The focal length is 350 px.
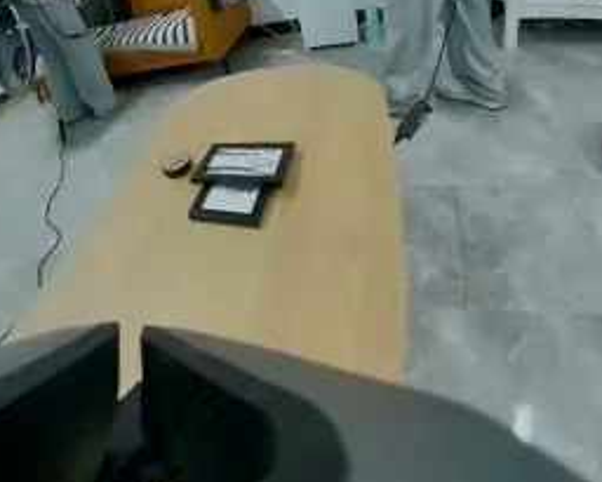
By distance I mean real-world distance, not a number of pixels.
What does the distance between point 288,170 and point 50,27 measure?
147.8 centimetres

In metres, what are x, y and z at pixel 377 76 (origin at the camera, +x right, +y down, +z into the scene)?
(0.370, -0.688, 1.545)

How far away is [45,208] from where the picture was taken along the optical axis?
4.006ft

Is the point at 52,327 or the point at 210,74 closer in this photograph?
the point at 52,327

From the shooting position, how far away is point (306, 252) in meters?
0.48

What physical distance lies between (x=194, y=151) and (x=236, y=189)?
0.529 ft

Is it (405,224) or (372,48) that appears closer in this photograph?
(405,224)

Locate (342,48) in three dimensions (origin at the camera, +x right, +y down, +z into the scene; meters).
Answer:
(0.271, -0.961, 1.766)

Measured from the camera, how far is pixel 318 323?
0.41 meters

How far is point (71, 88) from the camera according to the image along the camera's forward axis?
1474 millimetres

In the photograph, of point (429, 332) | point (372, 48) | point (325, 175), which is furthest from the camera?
point (372, 48)

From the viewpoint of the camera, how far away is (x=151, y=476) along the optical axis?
0.28m

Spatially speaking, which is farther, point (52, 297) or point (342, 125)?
point (342, 125)

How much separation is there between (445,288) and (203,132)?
663 mm

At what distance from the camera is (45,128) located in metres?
1.71

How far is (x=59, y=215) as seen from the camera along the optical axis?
1.18 metres

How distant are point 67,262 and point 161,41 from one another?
1512 mm

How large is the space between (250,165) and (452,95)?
1.12m

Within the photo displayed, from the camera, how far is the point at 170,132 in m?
0.70

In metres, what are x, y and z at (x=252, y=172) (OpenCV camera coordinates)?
(-0.070, -0.103, 0.549)

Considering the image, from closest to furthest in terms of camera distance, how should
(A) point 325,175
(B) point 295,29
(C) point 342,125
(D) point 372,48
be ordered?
(A) point 325,175, (C) point 342,125, (D) point 372,48, (B) point 295,29

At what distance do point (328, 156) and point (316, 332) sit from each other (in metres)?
0.29

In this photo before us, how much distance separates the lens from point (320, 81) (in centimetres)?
74.7
